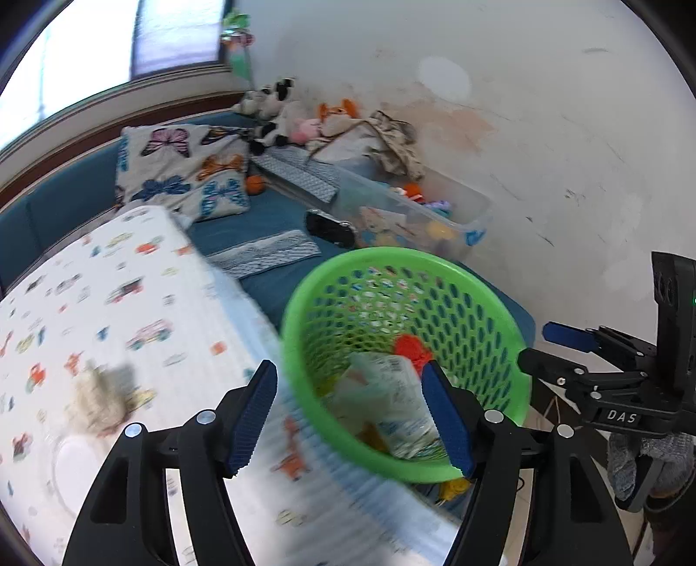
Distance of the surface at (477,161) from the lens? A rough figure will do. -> 0.69 m.
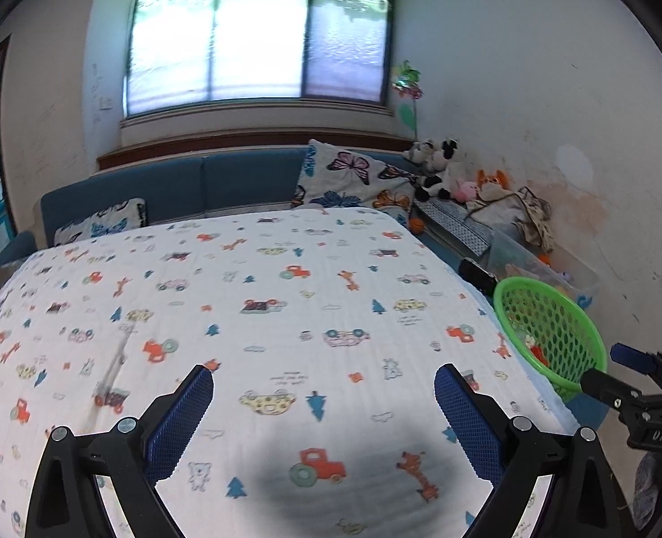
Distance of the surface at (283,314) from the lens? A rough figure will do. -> 0.33 m.
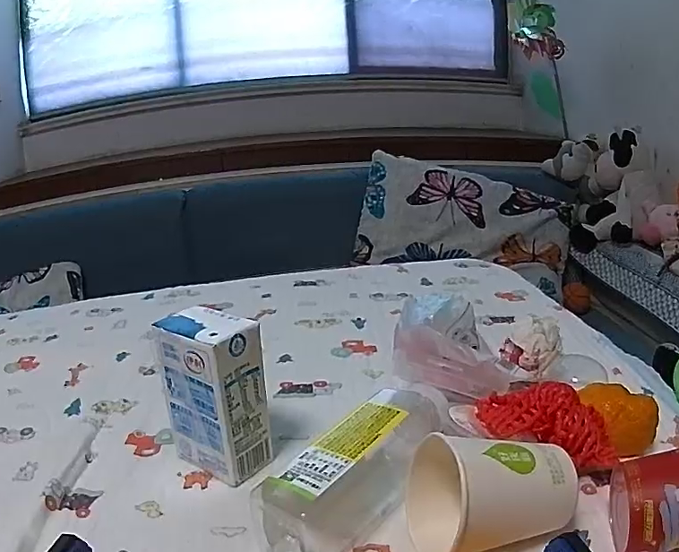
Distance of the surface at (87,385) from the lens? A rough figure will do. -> 0.49 m.
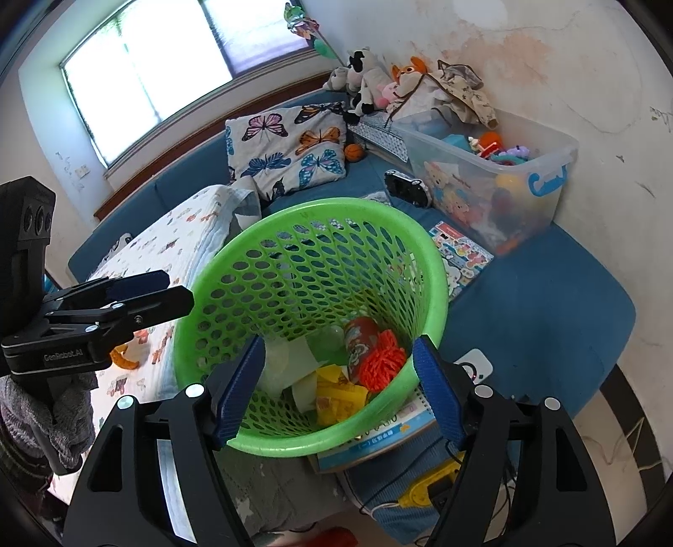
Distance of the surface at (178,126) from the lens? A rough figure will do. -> 1.46 m.
